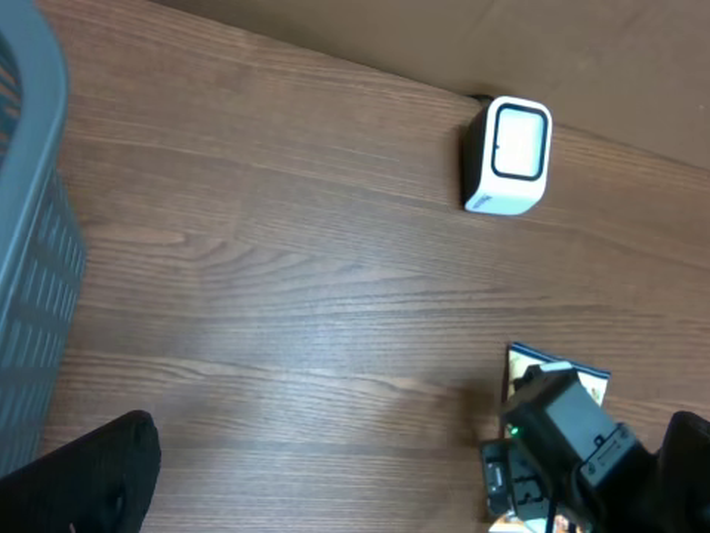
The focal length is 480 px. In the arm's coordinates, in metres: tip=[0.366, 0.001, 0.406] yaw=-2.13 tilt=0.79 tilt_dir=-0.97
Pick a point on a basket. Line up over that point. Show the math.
Basket: at (3, 231)
Going straight down, the gripper lands at: (240, 398)
Error right in the image ~ -0.119 m
Error up in the image ~ 0.069 m
Image right, in the arm's axes = (cos(yaw), sin(yaw)) = (cos(-2.13), sin(-2.13)) = (-0.531, -0.848)
Image up, in the arm's axes = (-sin(yaw), cos(yaw)) = (0.848, -0.531)
Move = error right * image right + error up * image up = -0.119 * (-0.531, -0.848) + 0.069 * (0.848, -0.531) = (0.122, 0.064) m
New position = tip + move = (0.366, 0.001) + (0.122, 0.064) = (0.488, 0.065) m
Length of the move = sqrt(0.122**2 + 0.064**2) = 0.138 m
Lined up before moving (within 0.02 m)? 0.138 >= 0.02, so no
